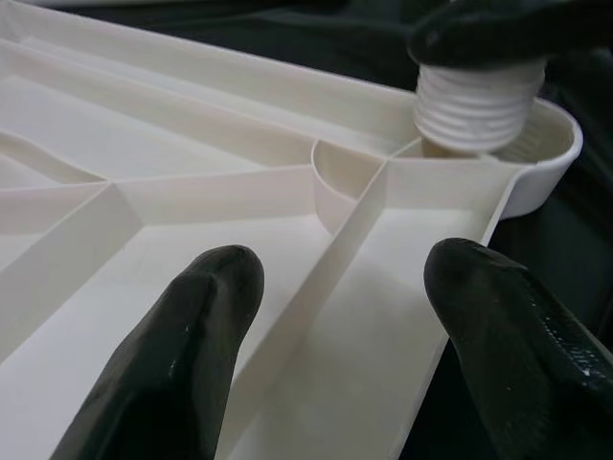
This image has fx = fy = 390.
Looking at this photo, is point (494, 83) or point (283, 79) farther from where the picture was taken?
Answer:
point (283, 79)
Tell me the distance from the viewpoint to point (355, 249). Report lengths in cm.
Answer:
17.0 cm
how far is it point (355, 249) to point (494, 83)
Report lengths in cm.
Answer:
8.6 cm
